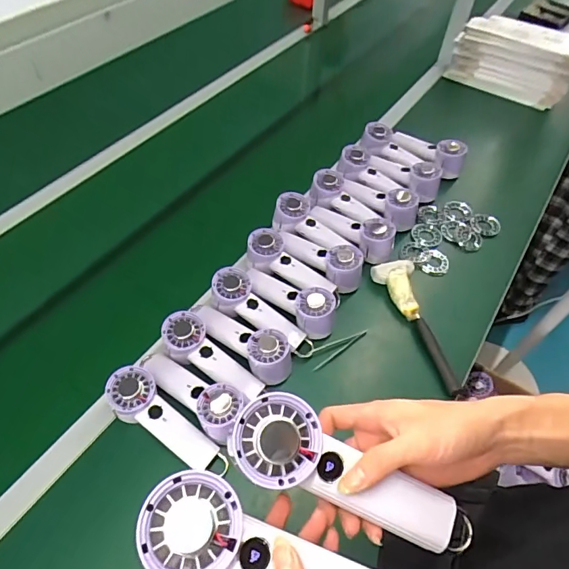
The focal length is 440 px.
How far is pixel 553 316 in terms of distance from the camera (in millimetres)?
1141

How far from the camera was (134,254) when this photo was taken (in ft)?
6.886

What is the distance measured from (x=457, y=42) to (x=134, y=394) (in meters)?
1.453

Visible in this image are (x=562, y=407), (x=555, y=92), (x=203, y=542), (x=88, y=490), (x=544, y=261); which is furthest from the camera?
(x=544, y=261)

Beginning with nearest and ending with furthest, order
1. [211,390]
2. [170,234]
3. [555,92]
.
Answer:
1. [211,390]
2. [555,92]
3. [170,234]

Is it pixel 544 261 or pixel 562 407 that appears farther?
pixel 544 261

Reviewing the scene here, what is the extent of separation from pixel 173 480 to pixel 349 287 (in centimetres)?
55.5

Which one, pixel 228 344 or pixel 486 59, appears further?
pixel 486 59

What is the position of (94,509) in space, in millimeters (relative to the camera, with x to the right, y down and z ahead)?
(-291, 346, 671)

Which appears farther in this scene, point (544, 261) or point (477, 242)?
point (544, 261)

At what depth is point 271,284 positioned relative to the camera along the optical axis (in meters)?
0.756

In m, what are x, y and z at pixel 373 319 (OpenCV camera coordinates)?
(0.156, 0.062, 0.769)

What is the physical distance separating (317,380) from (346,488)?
0.411 metres

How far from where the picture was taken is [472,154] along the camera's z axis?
134.6 cm

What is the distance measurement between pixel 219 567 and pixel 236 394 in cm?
34.5

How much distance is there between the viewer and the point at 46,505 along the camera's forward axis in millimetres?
643

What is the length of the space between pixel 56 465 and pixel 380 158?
88.2cm

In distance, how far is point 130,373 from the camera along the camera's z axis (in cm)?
60.9

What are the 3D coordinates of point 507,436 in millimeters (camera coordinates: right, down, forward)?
(167, 115, 329)

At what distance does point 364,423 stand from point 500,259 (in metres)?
1.409

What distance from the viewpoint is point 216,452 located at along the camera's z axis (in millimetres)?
596

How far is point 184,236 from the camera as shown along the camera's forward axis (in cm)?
221.0

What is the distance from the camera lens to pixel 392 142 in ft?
3.447
